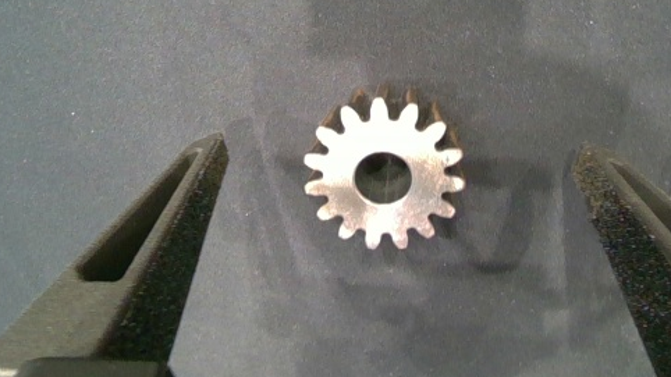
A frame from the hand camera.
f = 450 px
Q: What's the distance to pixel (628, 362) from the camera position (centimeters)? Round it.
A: The depth is 16 cm.
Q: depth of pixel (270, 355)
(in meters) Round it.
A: 0.18 m or so.
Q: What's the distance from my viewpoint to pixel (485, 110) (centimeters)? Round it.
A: Pixel (485, 110) sits about 13 cm away.
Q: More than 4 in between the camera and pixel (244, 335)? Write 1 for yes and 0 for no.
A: 1
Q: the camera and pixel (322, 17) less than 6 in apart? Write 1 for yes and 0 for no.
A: 1
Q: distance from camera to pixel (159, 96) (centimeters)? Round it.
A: Estimated at 14 cm.
